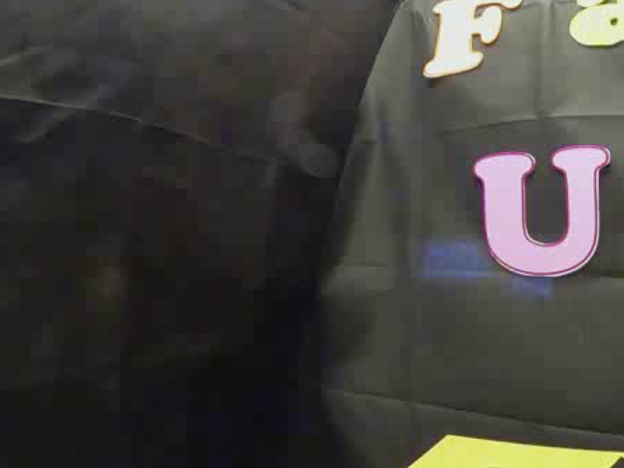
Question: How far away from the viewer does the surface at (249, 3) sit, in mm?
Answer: Around 807 mm.

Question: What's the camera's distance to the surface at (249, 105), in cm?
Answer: Around 86.8 cm.

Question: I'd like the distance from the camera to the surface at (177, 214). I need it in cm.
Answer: Around 74.1 cm.

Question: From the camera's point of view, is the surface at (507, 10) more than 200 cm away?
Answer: No.

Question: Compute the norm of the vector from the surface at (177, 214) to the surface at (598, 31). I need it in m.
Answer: Around 0.966 m.

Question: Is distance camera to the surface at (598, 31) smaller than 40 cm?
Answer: No.

